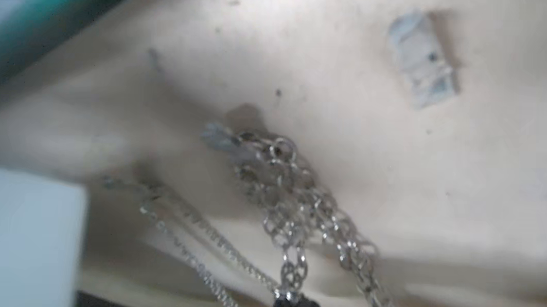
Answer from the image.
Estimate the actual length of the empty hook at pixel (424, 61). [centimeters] roughly 1.7 cm
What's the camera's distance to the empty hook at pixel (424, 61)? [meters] roughly 0.060 m
